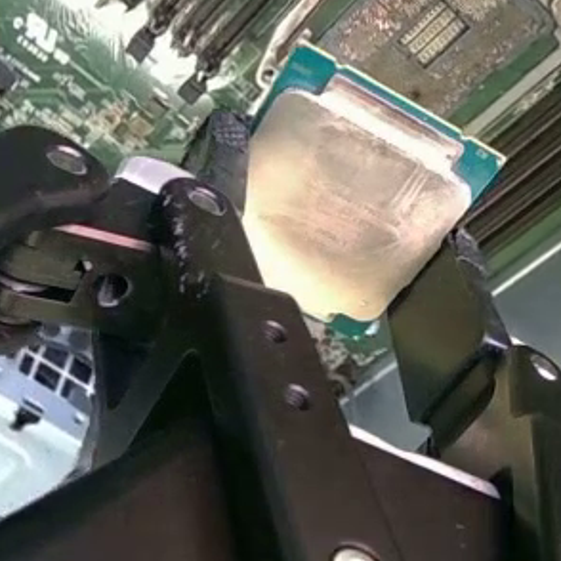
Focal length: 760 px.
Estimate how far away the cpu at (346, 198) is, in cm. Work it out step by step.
Real size ≈ 4.2 cm
Opposite edges: (248, 140), (435, 251)
Apparent size = √((435 - 248)² + (251 - 140)²) = 217 px
Distance from the camera = focal length · real size / apparent size = 760 · 4.2 / 217 = 14.7 cm
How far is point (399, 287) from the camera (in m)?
0.153
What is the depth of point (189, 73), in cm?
25.3
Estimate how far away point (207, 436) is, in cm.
7.8
